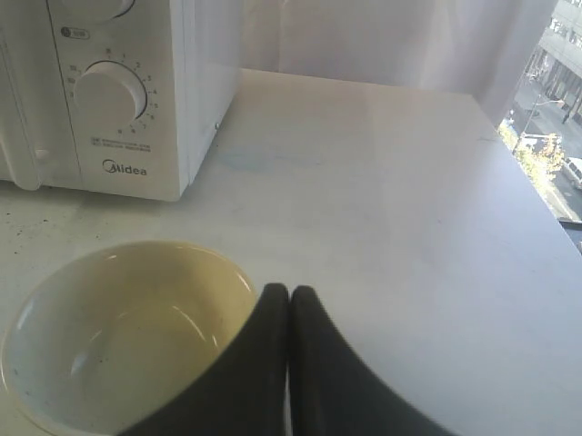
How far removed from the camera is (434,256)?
36.8cm

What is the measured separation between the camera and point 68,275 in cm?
25.3

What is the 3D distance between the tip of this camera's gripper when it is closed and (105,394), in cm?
17.8

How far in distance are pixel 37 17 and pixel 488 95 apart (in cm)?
62.1

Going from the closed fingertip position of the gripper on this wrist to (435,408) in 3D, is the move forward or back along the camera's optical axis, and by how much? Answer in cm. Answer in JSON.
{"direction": "forward", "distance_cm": 13.8}

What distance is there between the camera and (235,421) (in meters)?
0.060

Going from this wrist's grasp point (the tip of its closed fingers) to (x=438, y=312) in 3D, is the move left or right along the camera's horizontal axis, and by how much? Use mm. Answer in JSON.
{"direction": "right", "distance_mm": 106}

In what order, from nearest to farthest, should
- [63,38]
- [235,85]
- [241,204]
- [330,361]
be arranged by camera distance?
1. [330,361]
2. [63,38]
3. [241,204]
4. [235,85]

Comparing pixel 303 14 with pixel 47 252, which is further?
pixel 303 14

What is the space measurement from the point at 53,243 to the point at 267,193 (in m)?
0.185

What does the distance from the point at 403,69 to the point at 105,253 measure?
0.569m

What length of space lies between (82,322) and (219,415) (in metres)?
0.233

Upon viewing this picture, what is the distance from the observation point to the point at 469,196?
446mm

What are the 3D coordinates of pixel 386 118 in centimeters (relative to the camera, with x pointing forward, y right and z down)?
(59.2, 12.9, -10.5)

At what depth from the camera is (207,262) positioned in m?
0.282

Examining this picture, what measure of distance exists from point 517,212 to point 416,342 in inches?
8.07

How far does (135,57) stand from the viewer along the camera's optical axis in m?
0.303

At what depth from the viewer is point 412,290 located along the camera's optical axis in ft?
1.097

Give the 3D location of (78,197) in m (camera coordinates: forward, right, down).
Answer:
(0.403, -0.188, -0.001)

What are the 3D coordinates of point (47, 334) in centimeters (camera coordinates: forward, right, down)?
(24.1, -12.8, 7.3)

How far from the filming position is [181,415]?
62 mm

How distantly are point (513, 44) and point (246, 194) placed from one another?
18.73 inches

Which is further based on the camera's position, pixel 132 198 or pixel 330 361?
pixel 132 198

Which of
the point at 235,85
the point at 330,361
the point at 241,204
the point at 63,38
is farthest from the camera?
the point at 235,85

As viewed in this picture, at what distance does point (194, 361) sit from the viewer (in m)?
0.266

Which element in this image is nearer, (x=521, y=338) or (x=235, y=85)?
(x=521, y=338)

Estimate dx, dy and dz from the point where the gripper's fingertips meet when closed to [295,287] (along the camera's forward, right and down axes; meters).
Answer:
(0.209, 0.005, 0.034)
